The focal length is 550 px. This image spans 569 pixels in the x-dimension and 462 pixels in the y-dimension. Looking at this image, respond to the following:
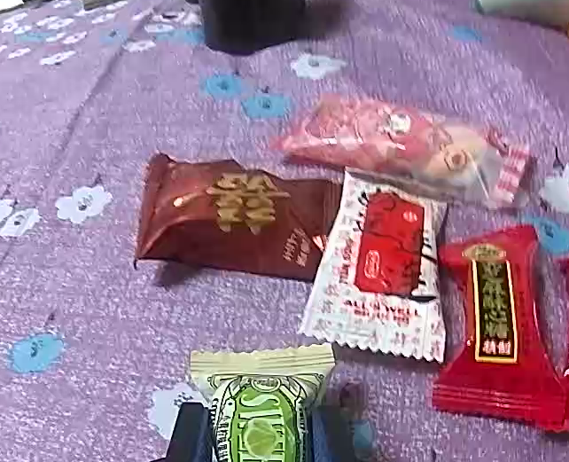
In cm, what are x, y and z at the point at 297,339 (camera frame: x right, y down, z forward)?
(0.4, 3.1, 15.4)

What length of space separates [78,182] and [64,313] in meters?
0.075

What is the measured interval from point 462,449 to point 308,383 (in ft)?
0.146

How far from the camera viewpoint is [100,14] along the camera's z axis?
0.403 metres

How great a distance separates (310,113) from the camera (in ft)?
0.723

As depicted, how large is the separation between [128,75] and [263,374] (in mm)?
224

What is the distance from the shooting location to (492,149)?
18.8 cm

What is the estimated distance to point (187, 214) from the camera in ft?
0.553

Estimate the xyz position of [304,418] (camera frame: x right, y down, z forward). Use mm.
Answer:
(4, 39, 110)

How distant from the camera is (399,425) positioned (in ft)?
0.429

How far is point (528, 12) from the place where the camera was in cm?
26.9

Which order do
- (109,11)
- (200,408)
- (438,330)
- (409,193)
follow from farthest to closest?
(109,11) → (409,193) → (438,330) → (200,408)

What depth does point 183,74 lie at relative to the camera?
0.281 metres

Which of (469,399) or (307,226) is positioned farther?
(307,226)

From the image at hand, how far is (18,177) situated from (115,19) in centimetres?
20.2

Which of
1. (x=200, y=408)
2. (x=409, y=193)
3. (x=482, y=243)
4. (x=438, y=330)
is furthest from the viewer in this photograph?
(x=409, y=193)

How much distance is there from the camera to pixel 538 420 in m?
0.118

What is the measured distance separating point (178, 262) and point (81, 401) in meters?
0.055

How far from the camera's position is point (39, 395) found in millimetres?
149

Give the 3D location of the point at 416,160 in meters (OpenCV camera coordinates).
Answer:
(0.047, -0.025, 0.189)

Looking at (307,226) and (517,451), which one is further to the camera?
(307,226)

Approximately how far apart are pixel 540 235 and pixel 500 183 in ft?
0.076

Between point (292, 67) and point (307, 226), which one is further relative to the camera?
point (292, 67)
